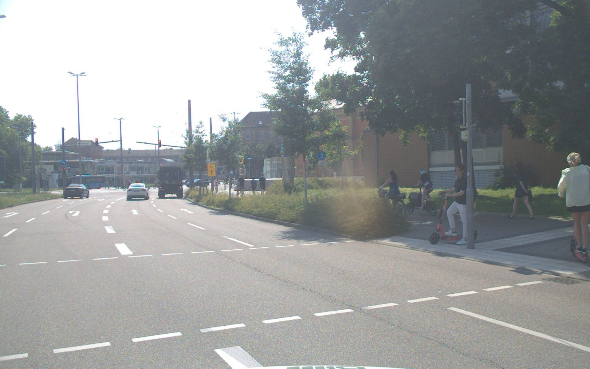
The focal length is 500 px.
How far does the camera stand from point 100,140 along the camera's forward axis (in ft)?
184

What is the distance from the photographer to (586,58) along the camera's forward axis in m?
15.0

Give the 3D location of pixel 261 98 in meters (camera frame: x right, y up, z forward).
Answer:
(-1.48, 3.06, 19.14)

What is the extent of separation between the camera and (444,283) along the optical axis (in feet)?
25.3

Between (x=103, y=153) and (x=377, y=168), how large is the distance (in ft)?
107

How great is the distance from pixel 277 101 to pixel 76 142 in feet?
146

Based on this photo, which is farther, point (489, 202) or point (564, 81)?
point (489, 202)

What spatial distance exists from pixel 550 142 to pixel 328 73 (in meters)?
12.2

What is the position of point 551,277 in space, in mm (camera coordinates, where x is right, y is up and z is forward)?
(4084, -1489, 8051)

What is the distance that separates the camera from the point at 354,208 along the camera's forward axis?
1509 cm

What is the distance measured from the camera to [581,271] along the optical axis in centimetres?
835

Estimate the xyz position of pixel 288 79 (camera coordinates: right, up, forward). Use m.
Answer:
(-0.45, 3.67, 18.78)

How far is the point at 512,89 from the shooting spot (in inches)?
675

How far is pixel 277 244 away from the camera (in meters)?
12.8

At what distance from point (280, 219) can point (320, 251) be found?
310 inches

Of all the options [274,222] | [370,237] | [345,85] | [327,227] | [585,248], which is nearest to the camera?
[585,248]

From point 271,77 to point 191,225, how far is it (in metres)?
6.12

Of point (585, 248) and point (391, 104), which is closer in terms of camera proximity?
point (585, 248)

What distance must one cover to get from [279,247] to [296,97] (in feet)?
24.9

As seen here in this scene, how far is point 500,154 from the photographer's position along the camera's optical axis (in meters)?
33.2

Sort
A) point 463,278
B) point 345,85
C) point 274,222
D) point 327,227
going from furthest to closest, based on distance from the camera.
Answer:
point 345,85
point 274,222
point 327,227
point 463,278

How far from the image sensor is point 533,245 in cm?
1099
